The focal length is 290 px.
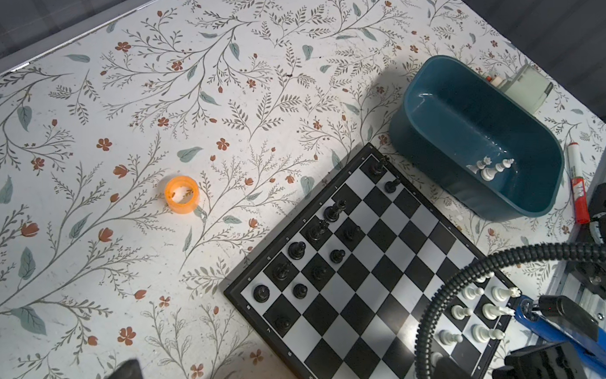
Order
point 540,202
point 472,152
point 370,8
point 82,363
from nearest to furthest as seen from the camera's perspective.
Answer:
point 82,363 → point 540,202 → point 472,152 → point 370,8

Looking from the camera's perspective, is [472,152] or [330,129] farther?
[472,152]

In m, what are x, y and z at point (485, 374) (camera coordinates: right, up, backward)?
(0.226, -0.215, -0.368)

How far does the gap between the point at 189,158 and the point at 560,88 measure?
2.369ft

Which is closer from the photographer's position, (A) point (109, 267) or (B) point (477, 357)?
(A) point (109, 267)

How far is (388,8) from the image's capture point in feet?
1.938

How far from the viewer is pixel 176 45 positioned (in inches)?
17.06

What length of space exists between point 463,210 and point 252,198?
1.043 ft

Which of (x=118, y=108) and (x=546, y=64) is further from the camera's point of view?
(x=546, y=64)

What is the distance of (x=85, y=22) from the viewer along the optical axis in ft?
1.353

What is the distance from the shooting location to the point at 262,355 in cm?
31.2

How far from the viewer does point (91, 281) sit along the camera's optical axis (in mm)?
295

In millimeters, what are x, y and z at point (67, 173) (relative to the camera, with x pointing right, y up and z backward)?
(-273, 18, -328)

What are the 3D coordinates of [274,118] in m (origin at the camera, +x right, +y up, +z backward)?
(-0.042, 0.094, -0.432)

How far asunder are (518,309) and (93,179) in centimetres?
56.5

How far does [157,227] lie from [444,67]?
1.539 ft

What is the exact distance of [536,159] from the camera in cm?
48.6

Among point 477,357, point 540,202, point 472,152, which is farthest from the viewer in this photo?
point 472,152

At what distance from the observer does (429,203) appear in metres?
0.425

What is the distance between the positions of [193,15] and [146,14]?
0.068 metres

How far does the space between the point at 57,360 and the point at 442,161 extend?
1.601 feet

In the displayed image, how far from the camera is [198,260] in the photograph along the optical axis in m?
0.331

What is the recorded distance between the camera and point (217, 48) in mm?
451
